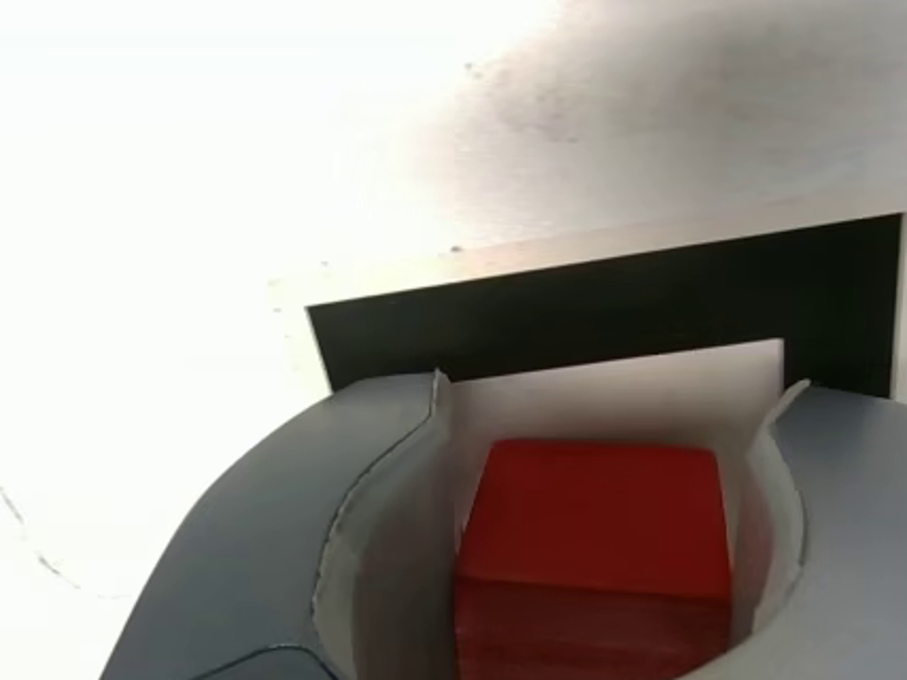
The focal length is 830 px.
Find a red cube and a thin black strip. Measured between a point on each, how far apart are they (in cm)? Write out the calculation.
Red cube: pixel (593, 593), depth ~ 11.7 cm
Thin black strip: pixel (816, 287), depth ~ 13.4 cm
Offset across the image ~ 6.1 cm
Depth offset = 13.4 - 11.7 = 1.7 cm
Distance = sqrt(offset across the image**2 + depth offset**2) = sqrt(6.1**2 + 1.7**2) = 6.3 cm
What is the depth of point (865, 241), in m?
0.129
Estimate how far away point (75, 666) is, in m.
0.202
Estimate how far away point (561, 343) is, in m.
0.144
